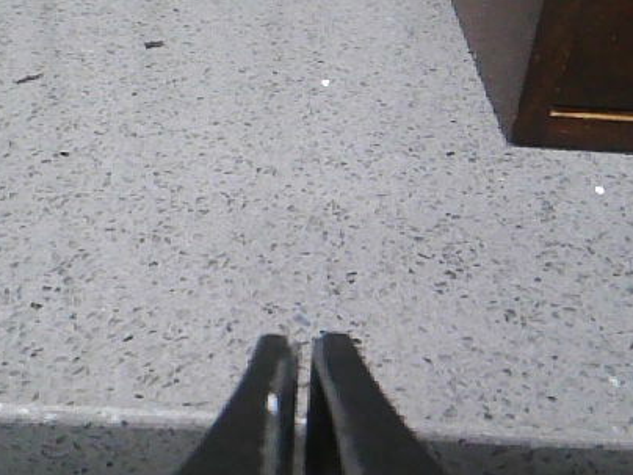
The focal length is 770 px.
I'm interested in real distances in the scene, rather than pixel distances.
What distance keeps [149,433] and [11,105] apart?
14.7 cm

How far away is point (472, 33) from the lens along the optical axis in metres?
0.32

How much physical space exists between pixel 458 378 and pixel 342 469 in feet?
0.37

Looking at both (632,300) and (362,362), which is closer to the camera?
(362,362)

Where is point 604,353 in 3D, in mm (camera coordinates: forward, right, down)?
(197, 71, 28)

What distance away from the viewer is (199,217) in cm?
22.7

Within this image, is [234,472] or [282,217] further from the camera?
[282,217]

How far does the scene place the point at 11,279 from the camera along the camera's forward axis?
0.664 feet

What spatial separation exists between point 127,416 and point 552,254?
125 millimetres

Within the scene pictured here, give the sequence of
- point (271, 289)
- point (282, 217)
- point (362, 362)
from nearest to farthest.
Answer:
point (362, 362) → point (271, 289) → point (282, 217)

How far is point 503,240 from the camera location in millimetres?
228

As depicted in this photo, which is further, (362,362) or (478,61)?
(478,61)

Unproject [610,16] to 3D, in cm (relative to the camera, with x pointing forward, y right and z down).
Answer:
(23.4, 9.0, -6.8)

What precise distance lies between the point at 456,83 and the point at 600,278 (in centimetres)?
11.3

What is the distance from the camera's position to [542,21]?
23.5cm

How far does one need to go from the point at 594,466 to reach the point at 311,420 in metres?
0.10

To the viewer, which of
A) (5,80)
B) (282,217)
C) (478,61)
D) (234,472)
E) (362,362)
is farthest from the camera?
(478,61)

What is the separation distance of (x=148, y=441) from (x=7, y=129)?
132 mm

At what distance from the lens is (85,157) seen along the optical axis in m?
0.25

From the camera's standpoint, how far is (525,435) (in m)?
0.18

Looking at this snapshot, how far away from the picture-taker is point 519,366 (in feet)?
0.63

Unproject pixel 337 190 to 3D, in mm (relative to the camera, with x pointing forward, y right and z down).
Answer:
(241, 7, -15)

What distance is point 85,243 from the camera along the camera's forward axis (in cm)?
21.4
